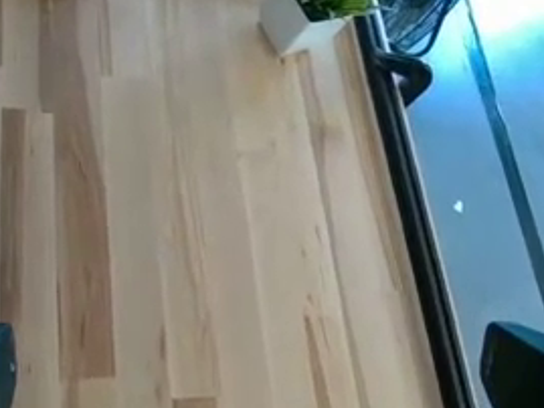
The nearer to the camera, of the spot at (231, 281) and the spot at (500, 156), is the spot at (231, 281).
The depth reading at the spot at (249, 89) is 687 millimeters.
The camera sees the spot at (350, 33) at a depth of 801 millimeters.
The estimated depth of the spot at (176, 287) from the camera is 550 millimeters.
